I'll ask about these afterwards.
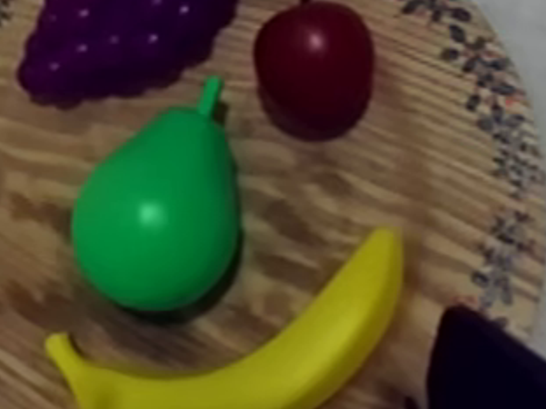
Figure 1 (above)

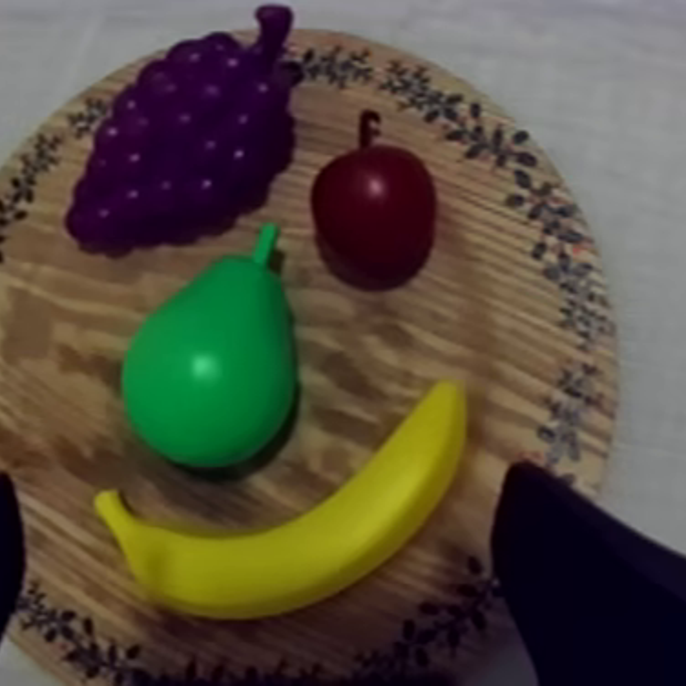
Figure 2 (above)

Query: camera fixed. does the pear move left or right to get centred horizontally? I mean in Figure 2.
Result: Right
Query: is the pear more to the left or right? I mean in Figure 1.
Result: Left
